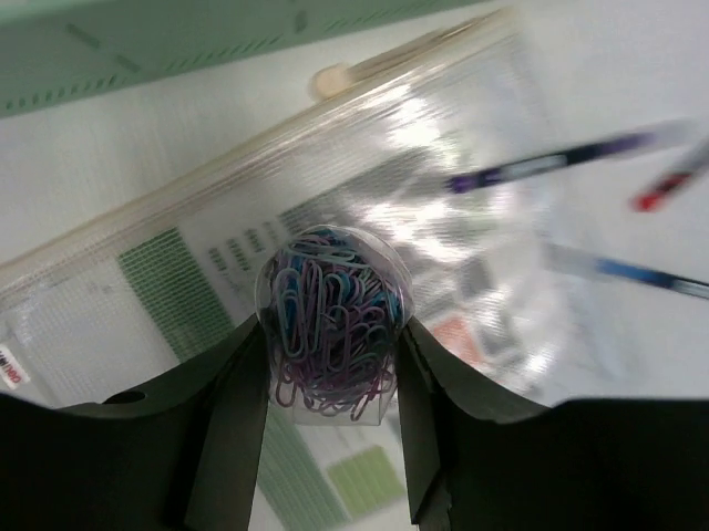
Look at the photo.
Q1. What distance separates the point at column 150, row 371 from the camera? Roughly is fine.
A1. 25 cm

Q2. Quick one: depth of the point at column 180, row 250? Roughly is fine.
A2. 24 cm

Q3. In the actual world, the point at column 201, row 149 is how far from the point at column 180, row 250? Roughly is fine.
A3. 6 cm

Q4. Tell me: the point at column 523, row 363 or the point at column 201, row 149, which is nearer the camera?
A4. the point at column 201, row 149

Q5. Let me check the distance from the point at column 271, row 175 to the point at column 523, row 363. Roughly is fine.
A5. 19 cm

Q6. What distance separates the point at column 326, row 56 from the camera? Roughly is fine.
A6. 23 cm

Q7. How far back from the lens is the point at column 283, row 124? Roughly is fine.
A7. 24 cm

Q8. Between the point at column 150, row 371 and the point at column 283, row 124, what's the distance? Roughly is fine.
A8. 16 cm

